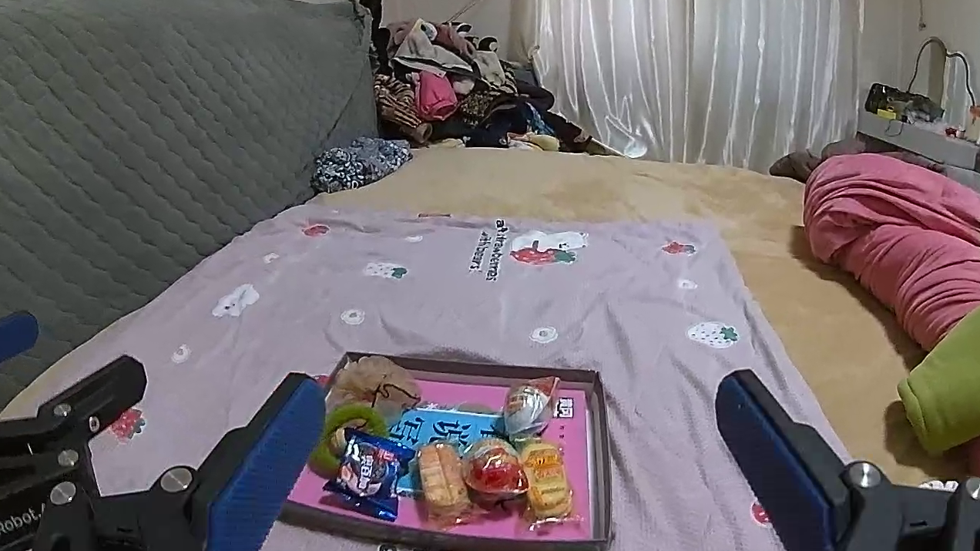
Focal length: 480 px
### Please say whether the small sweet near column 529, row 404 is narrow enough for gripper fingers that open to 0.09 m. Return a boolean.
true

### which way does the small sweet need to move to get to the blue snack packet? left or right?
left

